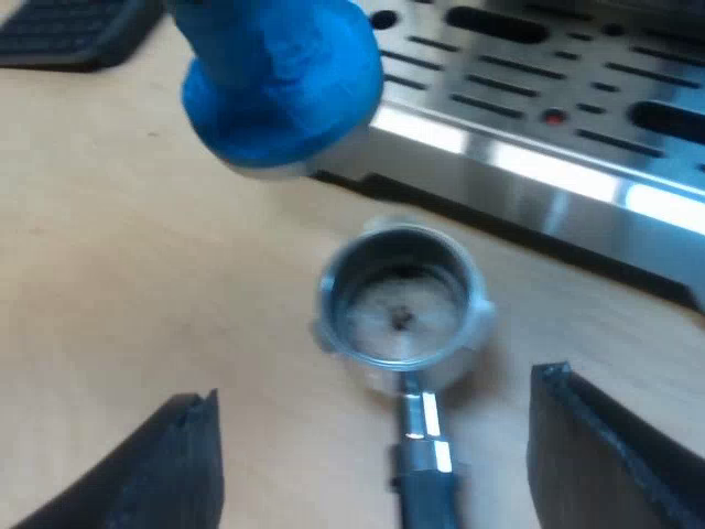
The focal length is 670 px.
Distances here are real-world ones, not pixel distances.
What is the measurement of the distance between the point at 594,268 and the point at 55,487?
0.840ft

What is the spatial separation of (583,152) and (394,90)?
9.5 cm

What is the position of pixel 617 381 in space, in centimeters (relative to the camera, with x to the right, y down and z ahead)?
(10.4, 4.3, 27.7)

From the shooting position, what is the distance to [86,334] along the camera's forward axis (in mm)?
336

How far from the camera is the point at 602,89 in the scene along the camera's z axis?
301mm

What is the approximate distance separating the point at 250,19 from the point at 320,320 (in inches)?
4.92

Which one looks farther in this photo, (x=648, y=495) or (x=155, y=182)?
(x=155, y=182)

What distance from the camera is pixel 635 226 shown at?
0.267 m

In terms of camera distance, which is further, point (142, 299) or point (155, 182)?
point (155, 182)

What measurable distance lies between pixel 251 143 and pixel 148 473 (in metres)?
0.091

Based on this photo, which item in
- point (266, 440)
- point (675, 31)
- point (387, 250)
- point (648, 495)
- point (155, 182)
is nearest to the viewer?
point (648, 495)

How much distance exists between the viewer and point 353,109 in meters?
0.151

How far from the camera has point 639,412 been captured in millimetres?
268

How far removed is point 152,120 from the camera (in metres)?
0.432

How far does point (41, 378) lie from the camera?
32.4 cm

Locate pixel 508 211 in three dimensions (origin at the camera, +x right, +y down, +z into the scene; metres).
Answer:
(0.065, -0.029, 0.300)

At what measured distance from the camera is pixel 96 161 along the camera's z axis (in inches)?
16.37

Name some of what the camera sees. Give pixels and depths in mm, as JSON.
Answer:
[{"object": "metal holder", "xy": [399, 303], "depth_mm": 262}, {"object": "table", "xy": [132, 287], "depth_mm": 350}, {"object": "blue tamper", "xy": [281, 88], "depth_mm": 149}]
